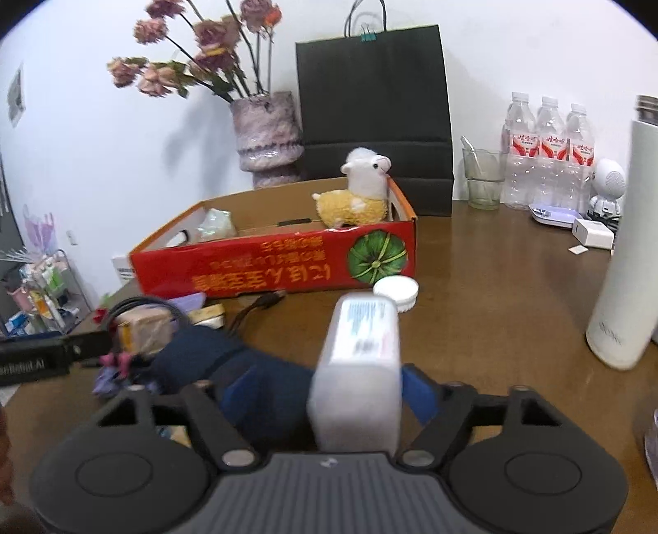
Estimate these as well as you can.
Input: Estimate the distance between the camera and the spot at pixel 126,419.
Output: 7.1 cm
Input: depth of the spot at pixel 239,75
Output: 39.5 cm
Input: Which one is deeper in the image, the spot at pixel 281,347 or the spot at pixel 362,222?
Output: the spot at pixel 362,222
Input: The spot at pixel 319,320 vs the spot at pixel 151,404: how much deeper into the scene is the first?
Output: 19.5 cm
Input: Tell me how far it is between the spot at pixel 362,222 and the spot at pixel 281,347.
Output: 23.9 cm
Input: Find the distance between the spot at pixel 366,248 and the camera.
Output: 27.4 cm
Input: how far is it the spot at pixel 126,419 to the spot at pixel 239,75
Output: 52.7 cm
